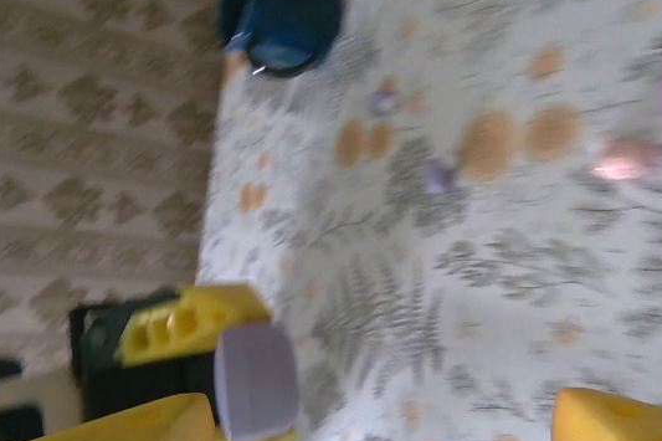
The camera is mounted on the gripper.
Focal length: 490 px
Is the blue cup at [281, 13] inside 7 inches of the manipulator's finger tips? no
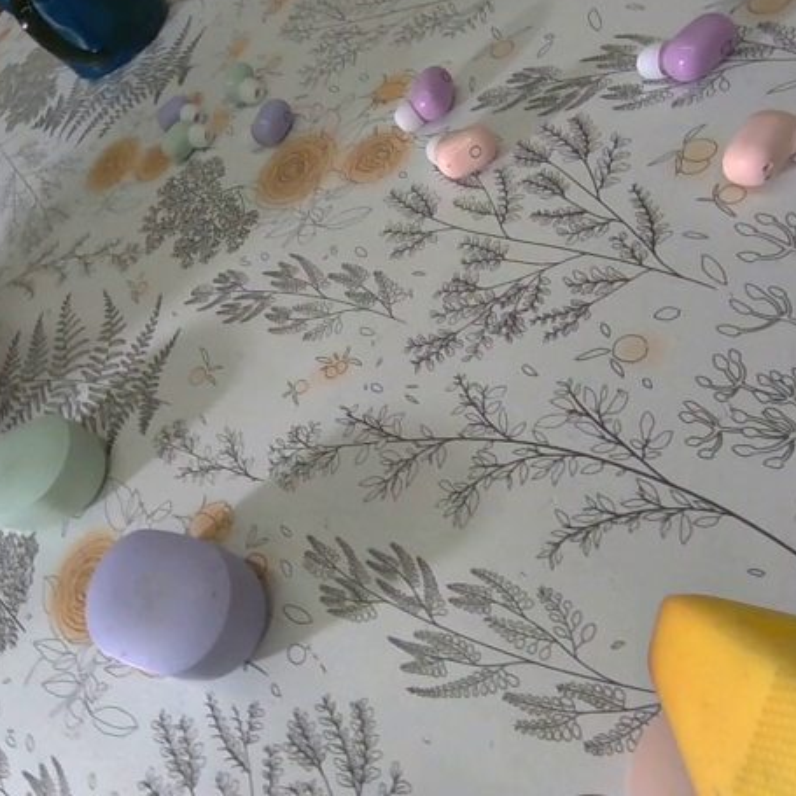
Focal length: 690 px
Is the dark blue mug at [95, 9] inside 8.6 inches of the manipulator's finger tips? no
